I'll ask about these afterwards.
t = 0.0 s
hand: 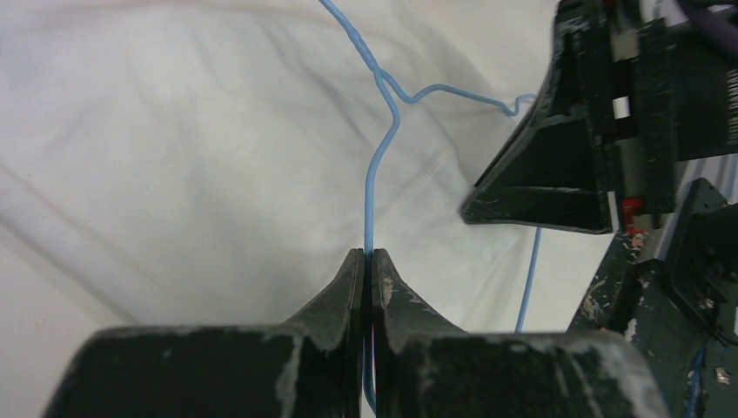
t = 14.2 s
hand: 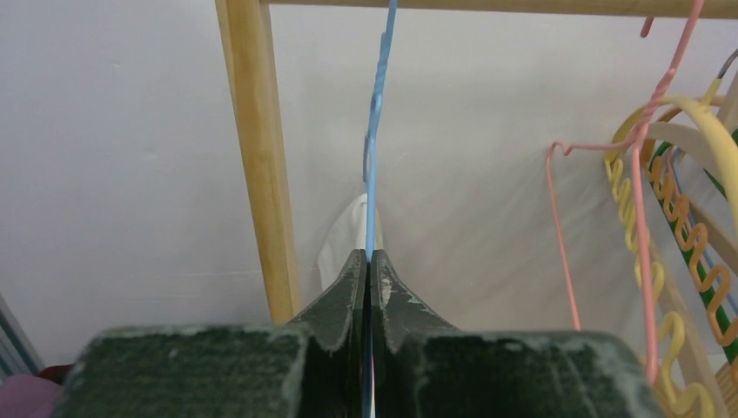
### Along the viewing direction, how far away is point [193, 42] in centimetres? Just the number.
34.9

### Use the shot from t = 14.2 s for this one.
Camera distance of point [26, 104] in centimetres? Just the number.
35.9

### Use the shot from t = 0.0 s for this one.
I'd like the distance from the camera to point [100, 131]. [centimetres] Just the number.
18.0

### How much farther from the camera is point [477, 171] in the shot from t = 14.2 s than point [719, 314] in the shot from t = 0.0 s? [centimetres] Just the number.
14.1

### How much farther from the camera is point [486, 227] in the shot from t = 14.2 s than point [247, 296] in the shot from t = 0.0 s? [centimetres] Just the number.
31.4

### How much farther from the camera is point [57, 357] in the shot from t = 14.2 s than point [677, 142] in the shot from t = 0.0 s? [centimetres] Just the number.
35.9

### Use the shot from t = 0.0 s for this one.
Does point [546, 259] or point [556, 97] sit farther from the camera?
point [546, 259]

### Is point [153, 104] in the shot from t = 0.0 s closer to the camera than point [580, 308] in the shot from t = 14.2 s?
yes

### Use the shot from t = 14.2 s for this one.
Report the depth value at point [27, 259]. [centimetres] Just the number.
43.6

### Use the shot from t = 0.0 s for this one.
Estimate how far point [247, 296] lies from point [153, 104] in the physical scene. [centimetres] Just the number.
11.4

